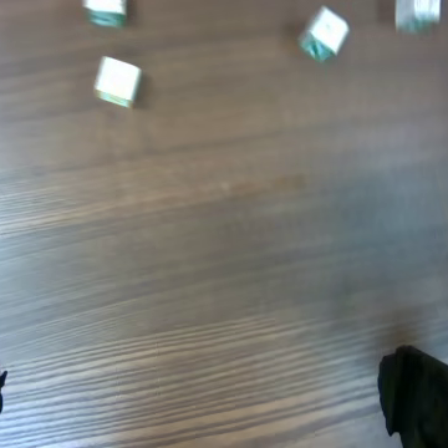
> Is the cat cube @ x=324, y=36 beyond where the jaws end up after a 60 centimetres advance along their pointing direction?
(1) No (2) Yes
(1) No
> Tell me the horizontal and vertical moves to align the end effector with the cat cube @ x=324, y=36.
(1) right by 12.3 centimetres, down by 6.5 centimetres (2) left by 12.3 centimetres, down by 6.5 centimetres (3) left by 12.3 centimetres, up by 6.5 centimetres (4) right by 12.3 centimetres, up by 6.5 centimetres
(4) right by 12.3 centimetres, up by 6.5 centimetres
